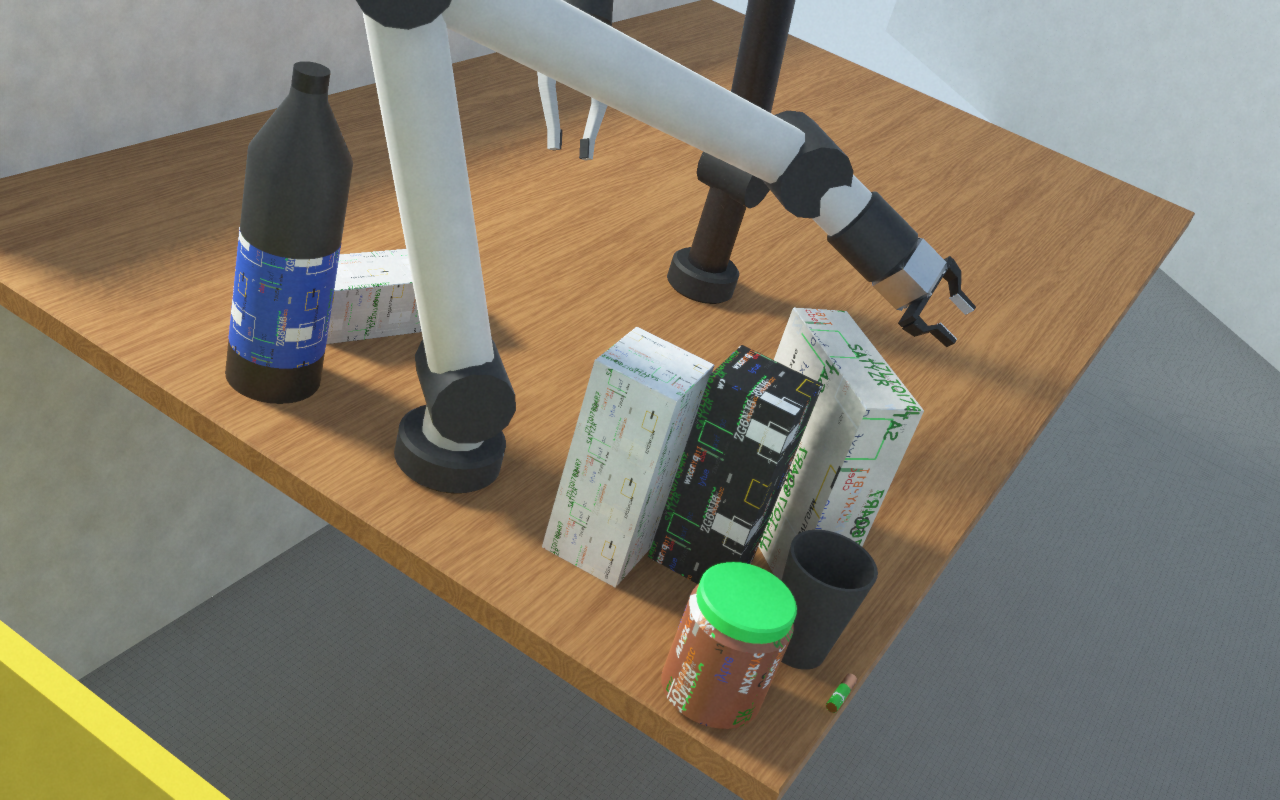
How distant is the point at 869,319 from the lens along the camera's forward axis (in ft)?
5.499

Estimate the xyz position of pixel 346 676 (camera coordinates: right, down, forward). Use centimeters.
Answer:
(-47.4, 44.7, 212.2)

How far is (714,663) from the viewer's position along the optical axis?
98.2cm

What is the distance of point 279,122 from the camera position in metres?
1.091

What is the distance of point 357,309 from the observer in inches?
51.72

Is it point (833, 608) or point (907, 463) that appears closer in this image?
point (833, 608)

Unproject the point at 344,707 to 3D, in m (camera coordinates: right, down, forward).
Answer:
(-0.465, 0.484, 2.069)

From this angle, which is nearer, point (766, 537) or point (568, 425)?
point (766, 537)

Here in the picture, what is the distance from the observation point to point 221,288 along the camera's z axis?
1.353m

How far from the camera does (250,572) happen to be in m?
2.257

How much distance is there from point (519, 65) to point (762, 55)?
77.8 centimetres

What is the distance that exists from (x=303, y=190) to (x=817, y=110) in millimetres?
1374

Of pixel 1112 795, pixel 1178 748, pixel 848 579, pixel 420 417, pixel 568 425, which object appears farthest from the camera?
pixel 1178 748

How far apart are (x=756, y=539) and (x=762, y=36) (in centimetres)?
56.3

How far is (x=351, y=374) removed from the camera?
128.7 cm

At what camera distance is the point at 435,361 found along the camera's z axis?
1.121m

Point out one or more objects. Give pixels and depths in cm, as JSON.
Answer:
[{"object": "cup", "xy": [822, 599], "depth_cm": 104.9}]

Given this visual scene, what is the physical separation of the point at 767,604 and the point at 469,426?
0.316 meters
